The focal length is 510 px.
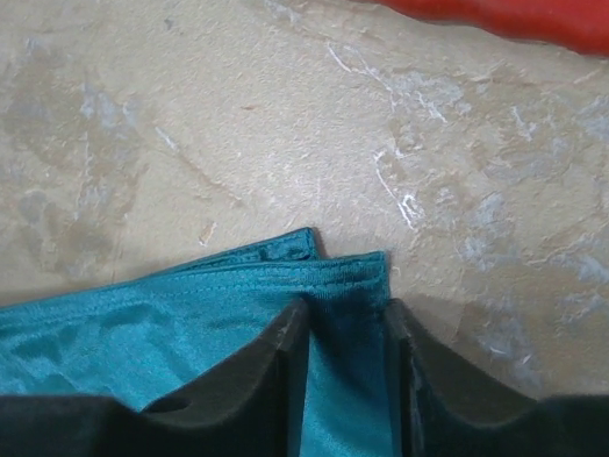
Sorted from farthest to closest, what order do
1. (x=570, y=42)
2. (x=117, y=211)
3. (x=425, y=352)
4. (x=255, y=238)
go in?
(x=117, y=211) > (x=255, y=238) > (x=570, y=42) > (x=425, y=352)

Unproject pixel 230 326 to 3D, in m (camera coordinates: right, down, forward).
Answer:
(-0.025, 0.034, 0.175)

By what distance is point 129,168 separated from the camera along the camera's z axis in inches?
7.53

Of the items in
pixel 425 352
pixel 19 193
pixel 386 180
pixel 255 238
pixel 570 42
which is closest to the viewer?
pixel 425 352

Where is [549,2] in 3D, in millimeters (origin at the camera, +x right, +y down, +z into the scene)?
(59, -54, 118)

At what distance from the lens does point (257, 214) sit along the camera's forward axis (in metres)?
0.170

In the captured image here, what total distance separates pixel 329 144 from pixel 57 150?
114 millimetres

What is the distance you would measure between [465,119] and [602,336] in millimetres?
70

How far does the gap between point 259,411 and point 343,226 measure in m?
0.091

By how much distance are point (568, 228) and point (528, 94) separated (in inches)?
1.48

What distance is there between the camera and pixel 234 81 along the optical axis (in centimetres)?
17.1

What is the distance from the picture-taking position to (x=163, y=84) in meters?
0.183

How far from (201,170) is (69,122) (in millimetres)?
63

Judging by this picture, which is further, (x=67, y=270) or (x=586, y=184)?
(x=67, y=270)

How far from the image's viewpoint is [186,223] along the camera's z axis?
7.17 inches

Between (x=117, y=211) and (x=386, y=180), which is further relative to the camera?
(x=117, y=211)

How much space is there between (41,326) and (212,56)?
12.7 centimetres

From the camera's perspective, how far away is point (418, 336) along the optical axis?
0.106m

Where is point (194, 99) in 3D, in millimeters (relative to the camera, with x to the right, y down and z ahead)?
(-37, -44, 178)

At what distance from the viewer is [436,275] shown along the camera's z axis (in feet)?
0.478

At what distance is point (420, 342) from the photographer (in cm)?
10.2

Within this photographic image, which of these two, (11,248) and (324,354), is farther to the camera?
(11,248)

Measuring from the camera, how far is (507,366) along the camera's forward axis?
138 mm
